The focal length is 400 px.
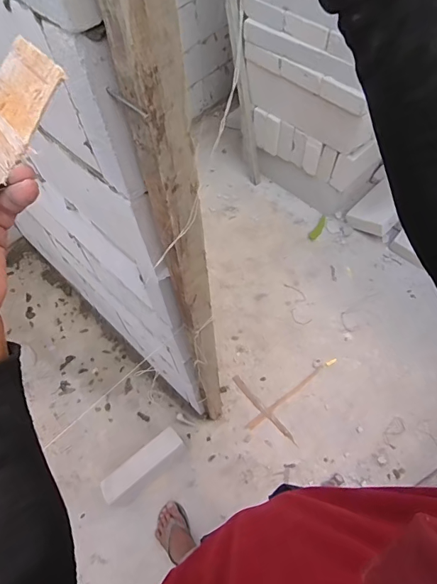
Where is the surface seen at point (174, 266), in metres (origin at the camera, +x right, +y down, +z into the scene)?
(-0.069, -0.040, 0.628)

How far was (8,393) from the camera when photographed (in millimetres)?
280

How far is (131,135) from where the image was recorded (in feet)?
1.396

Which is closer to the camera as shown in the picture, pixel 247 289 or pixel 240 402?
pixel 240 402

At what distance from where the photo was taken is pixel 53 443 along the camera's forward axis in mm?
1404

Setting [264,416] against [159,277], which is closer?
[159,277]

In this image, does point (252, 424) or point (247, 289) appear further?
point (247, 289)

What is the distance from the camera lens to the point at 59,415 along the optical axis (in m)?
1.492

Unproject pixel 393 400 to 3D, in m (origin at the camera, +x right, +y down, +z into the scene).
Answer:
(0.661, 0.409, 1.527)

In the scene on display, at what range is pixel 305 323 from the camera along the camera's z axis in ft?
5.608

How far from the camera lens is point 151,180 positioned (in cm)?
47.3

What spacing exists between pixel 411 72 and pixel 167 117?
23.1cm

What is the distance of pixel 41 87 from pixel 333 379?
1504mm

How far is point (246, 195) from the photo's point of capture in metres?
2.200

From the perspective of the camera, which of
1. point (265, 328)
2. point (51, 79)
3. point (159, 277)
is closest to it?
point (51, 79)

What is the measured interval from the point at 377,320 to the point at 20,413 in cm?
160.8

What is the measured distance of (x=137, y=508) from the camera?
137.3 centimetres

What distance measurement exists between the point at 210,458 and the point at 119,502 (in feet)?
1.148

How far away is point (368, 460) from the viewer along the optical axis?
4.643 feet

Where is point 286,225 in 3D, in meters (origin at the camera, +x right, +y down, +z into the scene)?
(0.338, -0.327, 1.995)

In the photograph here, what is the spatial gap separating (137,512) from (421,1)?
151.2 cm

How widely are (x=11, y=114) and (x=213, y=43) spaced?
2.131 metres

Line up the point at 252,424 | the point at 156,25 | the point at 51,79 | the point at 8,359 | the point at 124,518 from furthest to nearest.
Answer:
the point at 252,424 > the point at 124,518 > the point at 156,25 > the point at 8,359 > the point at 51,79
